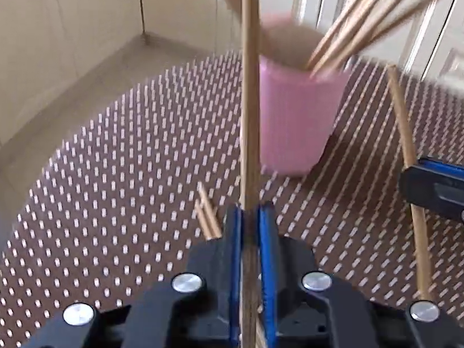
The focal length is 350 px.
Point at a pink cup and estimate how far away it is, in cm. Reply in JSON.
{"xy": [301, 103], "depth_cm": 24.3}
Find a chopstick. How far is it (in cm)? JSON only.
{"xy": [250, 177], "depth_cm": 13.2}
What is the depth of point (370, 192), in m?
0.297
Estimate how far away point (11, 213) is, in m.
0.956
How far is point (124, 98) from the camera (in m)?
0.359
